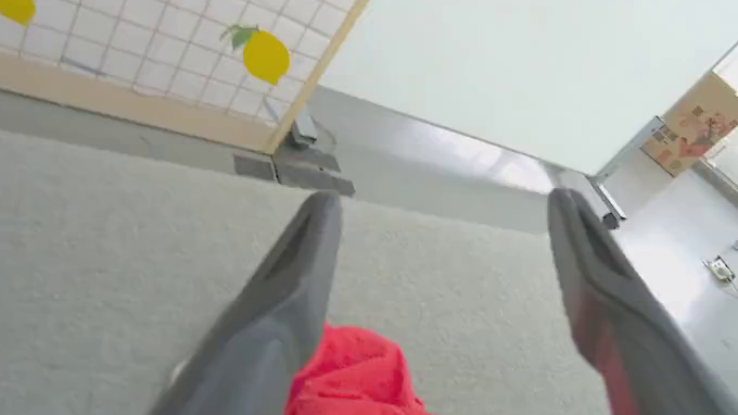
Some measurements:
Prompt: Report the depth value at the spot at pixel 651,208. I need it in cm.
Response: I'd say 230.9 cm.

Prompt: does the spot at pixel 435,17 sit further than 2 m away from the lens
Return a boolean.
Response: false

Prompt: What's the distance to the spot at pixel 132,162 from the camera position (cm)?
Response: Depth: 36.9 cm.

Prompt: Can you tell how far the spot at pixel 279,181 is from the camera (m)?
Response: Close to 1.000 m.

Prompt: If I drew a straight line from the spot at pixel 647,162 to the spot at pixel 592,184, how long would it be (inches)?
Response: The distance is about 49.5 in.

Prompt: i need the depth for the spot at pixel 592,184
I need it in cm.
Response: The depth is 177.0 cm.

